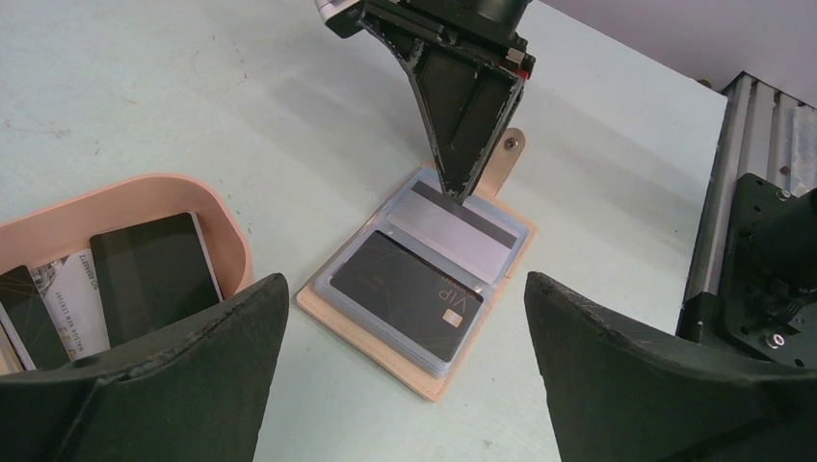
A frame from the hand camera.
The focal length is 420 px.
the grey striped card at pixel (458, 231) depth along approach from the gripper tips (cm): 10.6
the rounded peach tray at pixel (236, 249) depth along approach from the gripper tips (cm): 5.7
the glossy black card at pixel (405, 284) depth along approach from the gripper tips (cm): 5.9
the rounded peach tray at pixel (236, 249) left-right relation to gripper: left
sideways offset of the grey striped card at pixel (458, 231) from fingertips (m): right: 0.036
